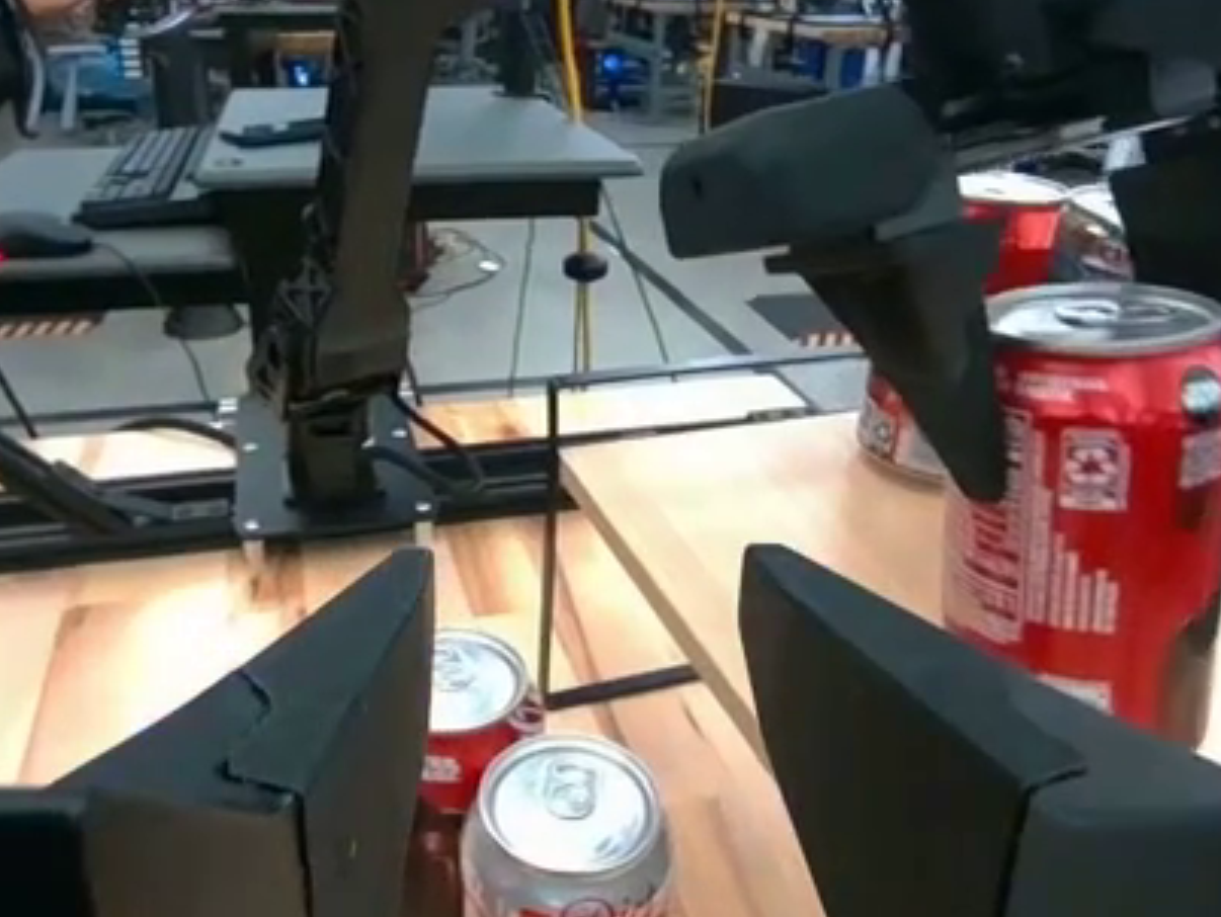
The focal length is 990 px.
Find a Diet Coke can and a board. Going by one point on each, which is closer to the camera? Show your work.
Diet Coke can: pixel (560, 833), depth ≈ 28.5 cm
Board: pixel (724, 517), depth ≈ 39.2 cm
Compare the depths: 28.5 < 39.2
Closer to the camera: Diet Coke can
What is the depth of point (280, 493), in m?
0.640
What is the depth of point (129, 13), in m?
4.403
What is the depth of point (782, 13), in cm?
470.5
